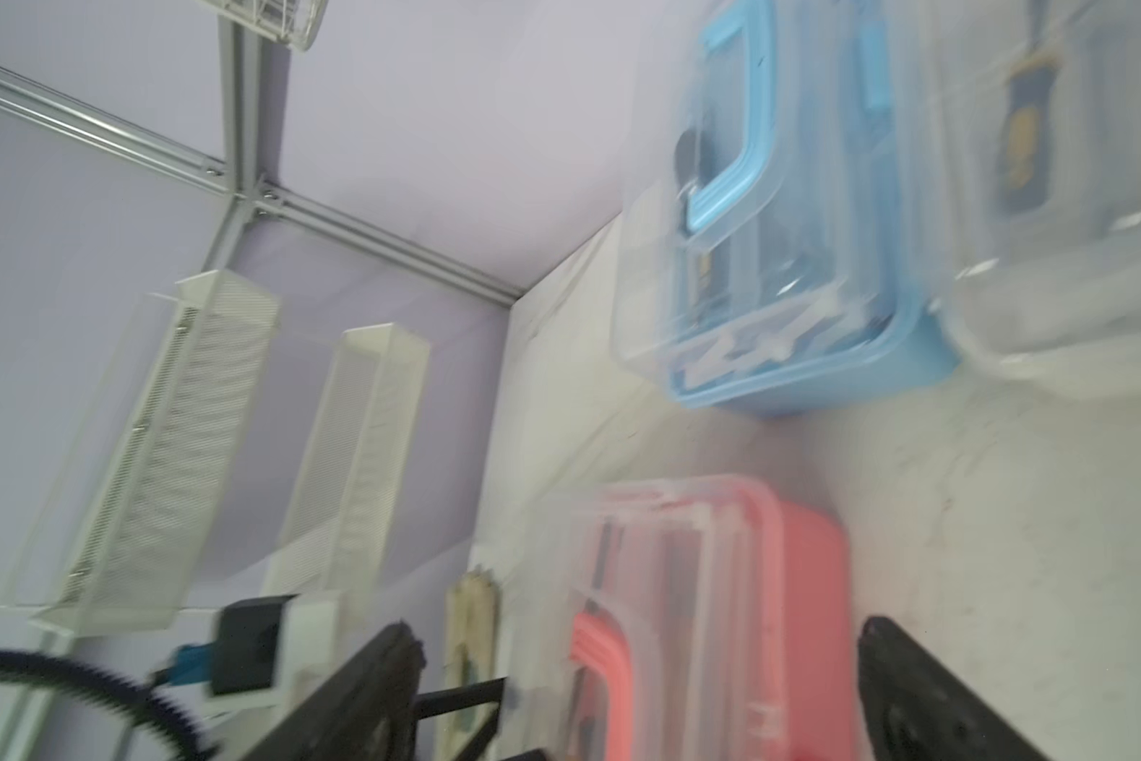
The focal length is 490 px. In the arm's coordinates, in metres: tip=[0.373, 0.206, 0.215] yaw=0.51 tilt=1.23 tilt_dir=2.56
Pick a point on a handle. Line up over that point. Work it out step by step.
Handle: at (748, 19)
Spot straight below the gripper: (1016, 669)
Offset right in the image ≈ 0.012 m, after correcting for the viewing angle (in raw pixels, the point is left of the landing spot)
Offset up in the image ≈ 0.286 m
Image right, in the arm's axes = (cos(yaw), sin(yaw)) = (cos(0.51), sin(0.51)) = (0.873, 0.488)
Image up, in the arm's axes = (-sin(yaw), cos(yaw)) = (-0.488, 0.873)
Move = offset right * image right + offset up * image up = 0.012 * (0.873, 0.488) + 0.286 * (-0.488, 0.873) = (-0.129, 0.256) m
Goal = tip + move = (0.373, 0.206) + (-0.129, 0.256) = (0.244, 0.462) m
Distance to move = sqrt((-0.129)^2 + 0.256^2) = 0.287 m
Lined up before moving (within 0.02 m)? 0.287 >= 0.02, so no
